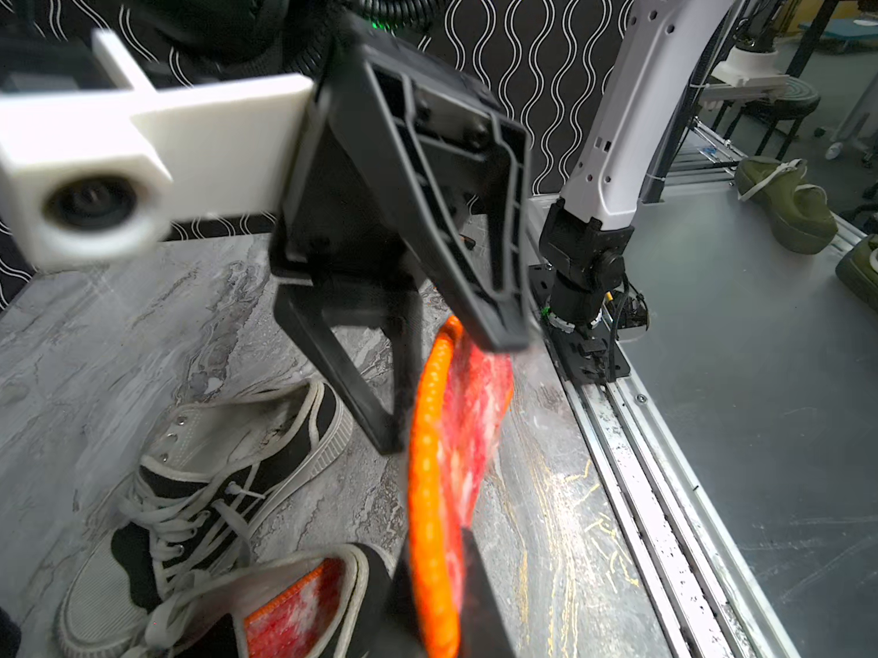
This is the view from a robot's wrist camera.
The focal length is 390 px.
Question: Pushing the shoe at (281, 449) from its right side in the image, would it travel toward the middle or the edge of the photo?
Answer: the edge

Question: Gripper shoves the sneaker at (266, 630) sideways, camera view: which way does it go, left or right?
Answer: left

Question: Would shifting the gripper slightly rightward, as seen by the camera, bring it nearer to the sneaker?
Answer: no

